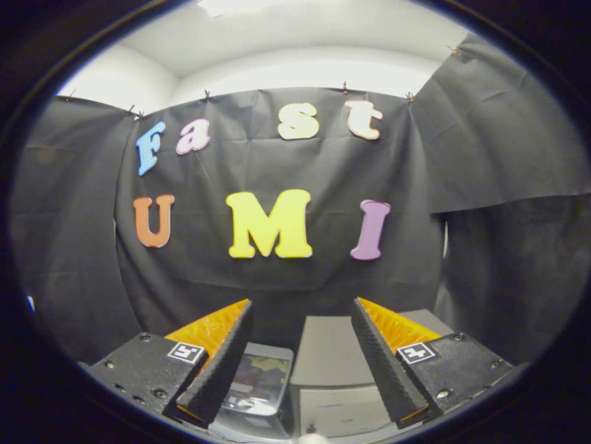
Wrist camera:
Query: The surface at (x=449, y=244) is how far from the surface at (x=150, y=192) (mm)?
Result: 1534
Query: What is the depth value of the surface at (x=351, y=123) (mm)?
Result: 799
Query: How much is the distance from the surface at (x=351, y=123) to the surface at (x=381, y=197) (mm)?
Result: 431
